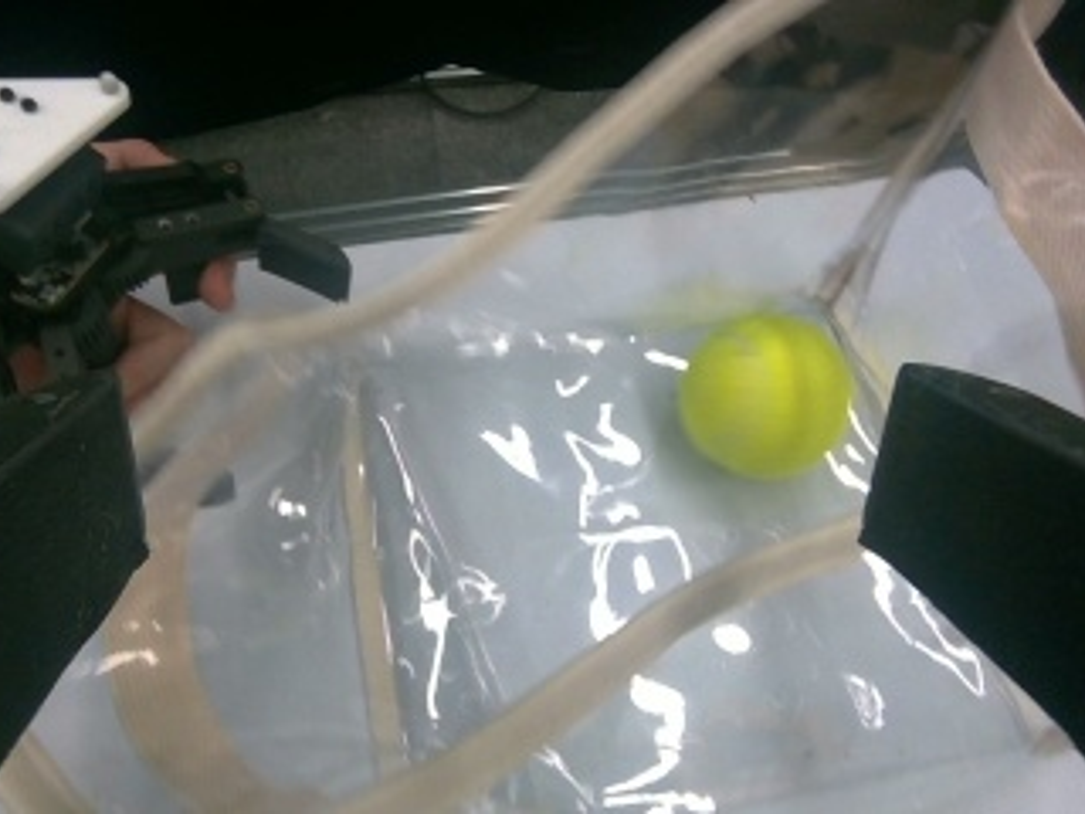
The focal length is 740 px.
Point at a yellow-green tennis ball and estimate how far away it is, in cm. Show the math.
Pixel: (767, 384)
Edge pixels: (706, 456), (829, 333)
Span in the image = √((829 - 706)² + (456 - 333)²) = 174 px
Physical span ≈ 6.8 cm
Distance = focal length · physical span / span in the image = 740 · 6.8 / 174 = 28.9 cm
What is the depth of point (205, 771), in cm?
28.0
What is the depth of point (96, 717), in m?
0.291
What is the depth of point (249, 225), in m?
0.283
